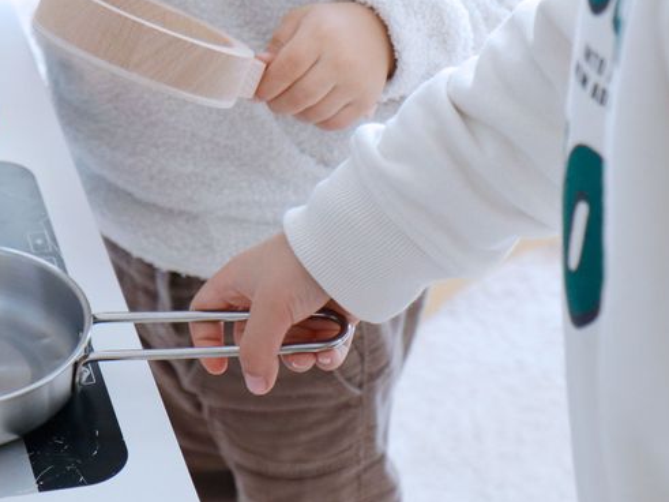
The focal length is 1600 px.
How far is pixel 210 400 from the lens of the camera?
46.4 inches

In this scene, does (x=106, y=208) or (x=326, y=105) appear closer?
(x=326, y=105)

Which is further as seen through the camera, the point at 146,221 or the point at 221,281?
the point at 146,221

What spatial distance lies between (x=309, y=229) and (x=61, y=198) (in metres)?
0.24

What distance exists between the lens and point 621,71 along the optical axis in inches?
21.0

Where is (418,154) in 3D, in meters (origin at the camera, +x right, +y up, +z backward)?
(0.04, 0.05, -0.80)

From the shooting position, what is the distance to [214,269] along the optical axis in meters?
1.14

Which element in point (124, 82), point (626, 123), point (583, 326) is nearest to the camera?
point (626, 123)

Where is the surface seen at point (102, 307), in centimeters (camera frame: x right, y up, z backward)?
(-13, -3, -92)

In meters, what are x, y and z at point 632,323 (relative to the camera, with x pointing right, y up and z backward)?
(0.10, -0.03, -0.57)

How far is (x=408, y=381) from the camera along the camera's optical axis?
6.48 feet

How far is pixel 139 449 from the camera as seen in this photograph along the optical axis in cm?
81

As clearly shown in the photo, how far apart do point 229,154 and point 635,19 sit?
2.07ft

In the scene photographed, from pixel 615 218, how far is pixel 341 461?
66 cm

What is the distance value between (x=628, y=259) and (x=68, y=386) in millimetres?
352

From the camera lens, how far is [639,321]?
563 millimetres

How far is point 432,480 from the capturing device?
184 cm

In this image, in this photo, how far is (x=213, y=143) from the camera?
3.69ft

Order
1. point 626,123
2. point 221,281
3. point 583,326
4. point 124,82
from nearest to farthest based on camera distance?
point 626,123
point 583,326
point 221,281
point 124,82

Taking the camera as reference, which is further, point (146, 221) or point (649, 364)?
point (146, 221)

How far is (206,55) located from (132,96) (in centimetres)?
26

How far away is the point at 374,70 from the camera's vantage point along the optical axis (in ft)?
3.25

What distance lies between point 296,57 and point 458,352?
1.12 m
